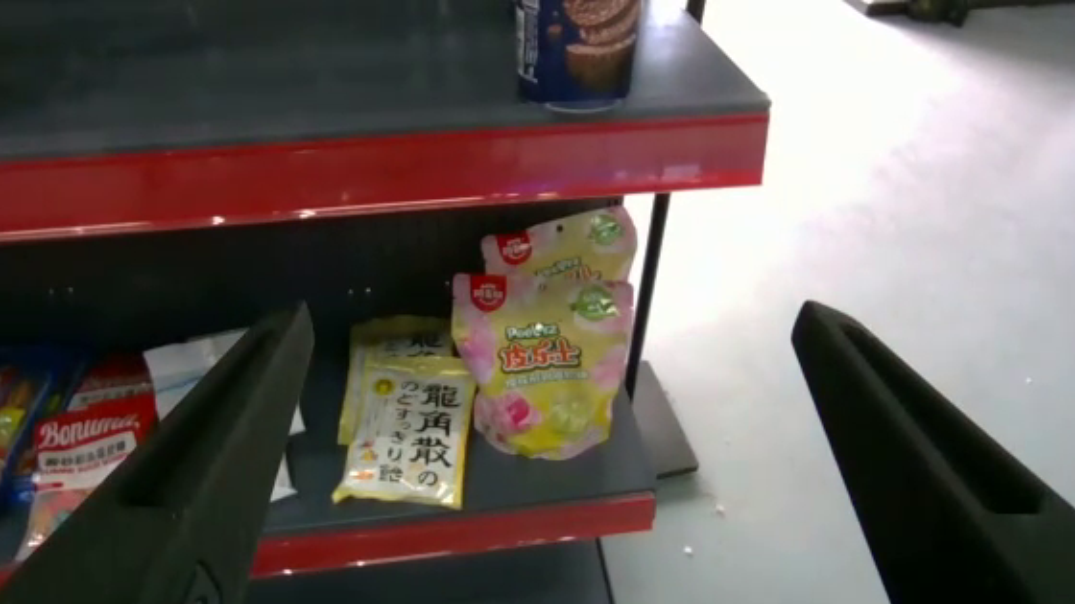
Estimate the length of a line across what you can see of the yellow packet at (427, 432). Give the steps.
Actual size ≈ 11.8 cm
Edge pixels: (360, 425), (465, 437)
Size in pixels = sqrt((465 - 360)^2 + (437 - 425)^2) = 106 px
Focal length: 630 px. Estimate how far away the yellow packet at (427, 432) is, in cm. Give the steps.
Distance from the camera = focal length * actual size / size in pixels = 630 * 11.8 / 106 = 70.1 cm
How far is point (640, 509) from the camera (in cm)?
68.2
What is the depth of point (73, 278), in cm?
77.6
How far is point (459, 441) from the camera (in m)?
0.700
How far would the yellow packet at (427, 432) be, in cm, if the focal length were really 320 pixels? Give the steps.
Distance from the camera = focal length * actual size / size in pixels = 320 * 11.8 / 106 = 35.6 cm
